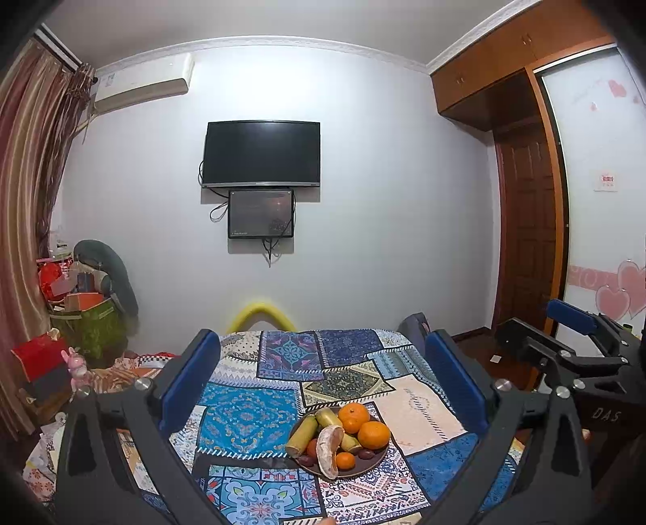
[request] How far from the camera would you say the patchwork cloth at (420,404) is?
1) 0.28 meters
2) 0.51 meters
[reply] 2
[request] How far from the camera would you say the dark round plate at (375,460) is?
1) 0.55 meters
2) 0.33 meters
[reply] 2
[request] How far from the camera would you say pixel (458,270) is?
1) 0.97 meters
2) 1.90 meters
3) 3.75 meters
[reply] 2
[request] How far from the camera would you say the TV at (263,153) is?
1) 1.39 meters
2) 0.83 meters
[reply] 1
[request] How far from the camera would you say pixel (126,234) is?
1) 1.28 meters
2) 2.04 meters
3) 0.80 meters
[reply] 1
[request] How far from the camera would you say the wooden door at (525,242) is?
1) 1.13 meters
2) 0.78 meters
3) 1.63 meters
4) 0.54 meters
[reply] 3
